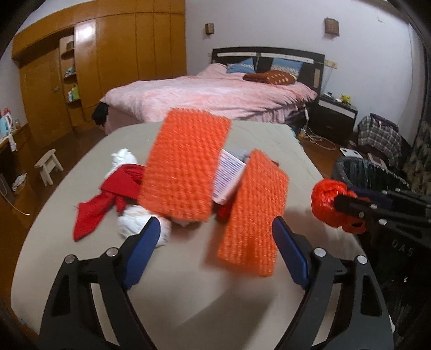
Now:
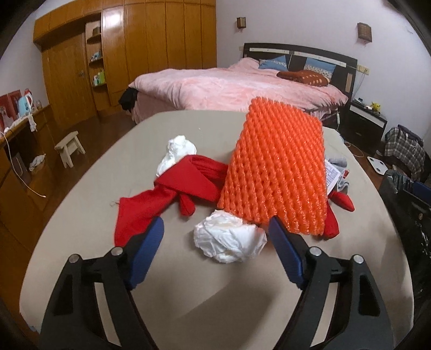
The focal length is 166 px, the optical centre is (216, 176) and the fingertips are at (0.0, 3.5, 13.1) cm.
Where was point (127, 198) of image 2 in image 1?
[83, 203]
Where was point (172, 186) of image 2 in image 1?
[111, 190]
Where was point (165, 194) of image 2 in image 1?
[107, 197]
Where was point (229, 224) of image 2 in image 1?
[136, 214]
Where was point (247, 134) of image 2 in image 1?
[158, 141]
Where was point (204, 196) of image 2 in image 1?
[132, 196]
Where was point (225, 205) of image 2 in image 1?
[140, 201]
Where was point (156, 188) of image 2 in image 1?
[101, 193]
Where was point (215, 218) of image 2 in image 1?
[128, 210]
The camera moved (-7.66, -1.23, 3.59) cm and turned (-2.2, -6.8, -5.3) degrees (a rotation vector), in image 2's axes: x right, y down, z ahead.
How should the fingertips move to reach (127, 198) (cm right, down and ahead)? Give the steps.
Same point in image 1: (83, 203)
Lens distortion: too large to triangulate
Depth by eye ~ 19.2 cm
Right of the camera ~ -11.7 cm
Down from the camera ~ 2.9 cm
Offset = (right, down, depth) - fingertips = (-11.7, 2.9, 19.2) - (0.0, 3.5, 13.1) = (-11.7, -0.6, 6.1) cm
Between the fingers? no
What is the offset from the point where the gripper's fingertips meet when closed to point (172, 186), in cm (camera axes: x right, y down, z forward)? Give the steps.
Same point in image 1: (111, 190)
Lens distortion: too large to triangulate
Depth by eye ~ 18.0 cm
Right of the camera = (x - centre x) * depth / focal length = (172 - 216) * 18.0 / 166 = -4.8 cm
Down from the camera = (y - centre y) * depth / focal length = (186 - 176) * 18.0 / 166 = 1.1 cm
Offset = (right, down, depth) - fingertips = (-4.8, 1.1, 18.0) - (0.0, 3.5, 13.1) = (-4.8, -2.4, 4.9) cm
Between the fingers? no
